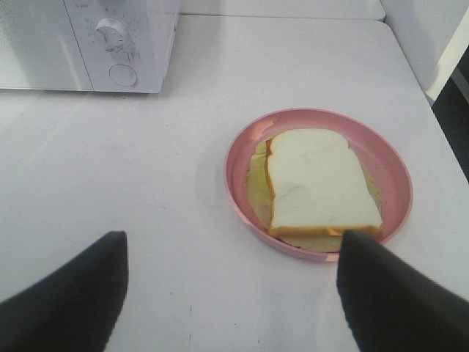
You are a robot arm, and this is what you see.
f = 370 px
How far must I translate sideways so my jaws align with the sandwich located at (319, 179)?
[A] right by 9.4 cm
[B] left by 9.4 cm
A

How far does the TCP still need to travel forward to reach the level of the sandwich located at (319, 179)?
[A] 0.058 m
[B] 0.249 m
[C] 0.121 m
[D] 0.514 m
B

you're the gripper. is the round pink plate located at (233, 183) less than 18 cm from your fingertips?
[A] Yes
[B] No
B

